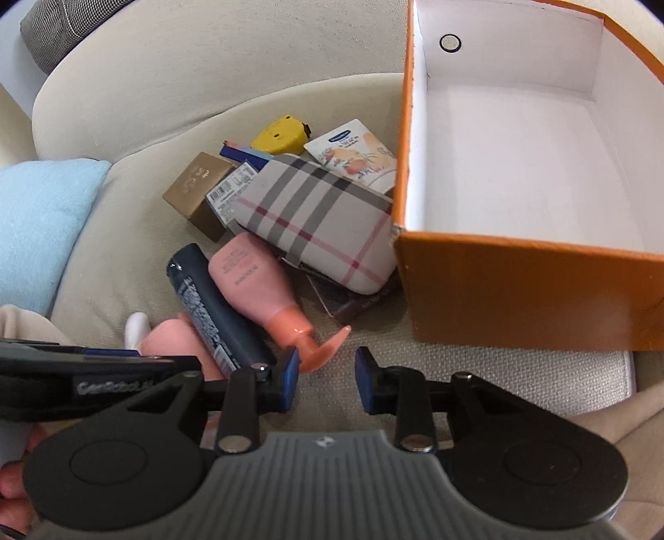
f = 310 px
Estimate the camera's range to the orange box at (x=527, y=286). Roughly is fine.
0.09 meters
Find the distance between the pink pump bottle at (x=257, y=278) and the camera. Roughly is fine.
0.20 meters
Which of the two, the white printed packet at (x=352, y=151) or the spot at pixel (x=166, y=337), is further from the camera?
the white printed packet at (x=352, y=151)
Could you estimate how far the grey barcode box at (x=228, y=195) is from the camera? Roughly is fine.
0.23 meters
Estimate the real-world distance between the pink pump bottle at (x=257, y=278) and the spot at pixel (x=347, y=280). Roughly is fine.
0.06 meters
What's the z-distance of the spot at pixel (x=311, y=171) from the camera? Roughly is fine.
0.20 meters
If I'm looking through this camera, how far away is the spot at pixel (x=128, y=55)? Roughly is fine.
0.35 meters
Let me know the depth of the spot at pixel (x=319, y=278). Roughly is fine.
0.19 meters
